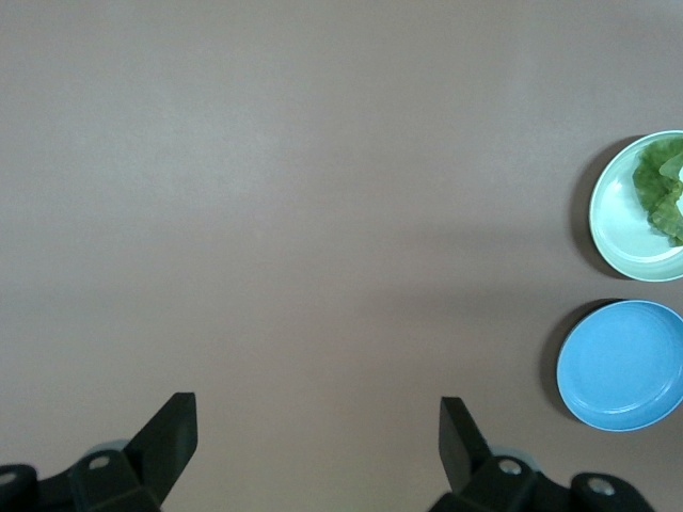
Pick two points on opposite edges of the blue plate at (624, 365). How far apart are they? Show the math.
Actual span: about 19.3 cm
Edge pixels: (619, 301), (619, 431)
Apparent span = 431 - 301 = 130 px
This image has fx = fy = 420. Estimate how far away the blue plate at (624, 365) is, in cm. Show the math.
Depth = focal length * actual span / apparent span = 420 * 19.3 / 130 = 62.4 cm
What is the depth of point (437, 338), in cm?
59.1
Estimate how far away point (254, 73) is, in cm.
53.0
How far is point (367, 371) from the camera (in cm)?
59.8
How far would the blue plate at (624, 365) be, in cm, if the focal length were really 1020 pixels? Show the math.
Depth = focal length * actual span / apparent span = 1020 * 19.3 / 130 = 151.4 cm
